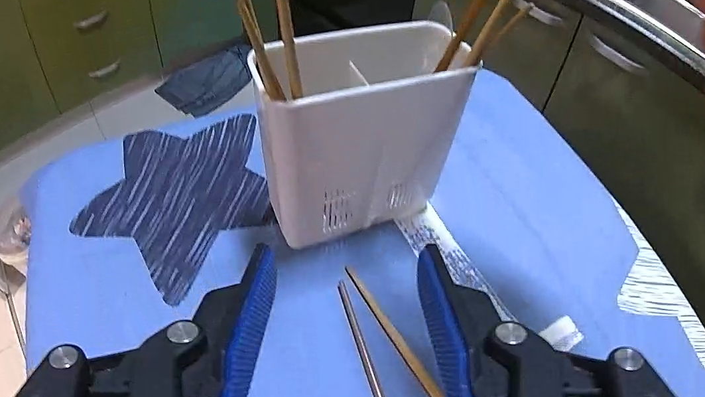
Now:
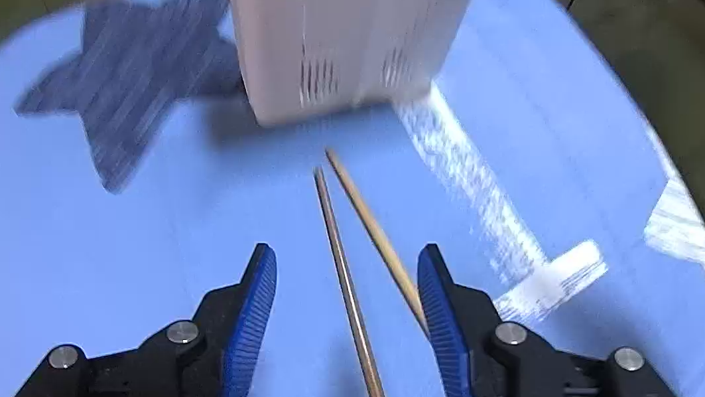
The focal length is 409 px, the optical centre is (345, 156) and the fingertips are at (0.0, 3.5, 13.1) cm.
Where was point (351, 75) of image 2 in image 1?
[363, 206]
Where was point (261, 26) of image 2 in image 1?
[294, 183]
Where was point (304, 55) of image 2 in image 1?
[326, 199]
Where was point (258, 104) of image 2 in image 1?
[290, 236]
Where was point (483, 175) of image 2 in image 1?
[473, 275]
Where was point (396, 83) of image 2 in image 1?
[398, 206]
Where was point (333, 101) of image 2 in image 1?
[349, 227]
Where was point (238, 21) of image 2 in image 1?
[274, 177]
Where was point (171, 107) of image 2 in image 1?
[215, 235]
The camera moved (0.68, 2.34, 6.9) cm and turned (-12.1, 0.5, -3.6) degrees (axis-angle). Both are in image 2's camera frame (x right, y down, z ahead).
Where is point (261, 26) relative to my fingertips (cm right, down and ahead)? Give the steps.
Same point in image 1: (294, 183)
Lens distortion: too large to triangulate
Depth ~ 19.1 cm
Right of the camera ~ -4.1 cm
Down from the camera ~ -6.3 cm
Offset = (right, down, depth) - fingertips = (-4.1, -6.3, 19.1) - (0.0, 3.5, 13.1) = (-4.1, -9.8, 6.0) cm
Between the fingers? no
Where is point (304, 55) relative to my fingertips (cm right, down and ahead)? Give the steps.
Same point in image 1: (326, 199)
Lens distortion: small
Without the rotation = (326, 199) rotated by (12.1, -0.5, 3.6) degrees = (322, 111)
Disparity in y = 111 - 55 = 56 px
Pixels from centre = 111 - 156 = -45 px
Depth = (focal length * move down - pixels from centre * move ahead) / disparity = (409 * 2.34 - (-45) * 6.9) / 56 = (957.06 - (-310.5)) / 56 = 1267.56 / 56 = 22.6 cm
Right of the camera ~ -2.4 cm
Down from the camera ~ -5.7 cm
Offset = (right, down, depth) - fingertips = (-2.4, -5.7, 22.6) - (0.0, 3.5, 13.1) = (-2.4, -9.2, 9.5) cm
Between the fingers? no
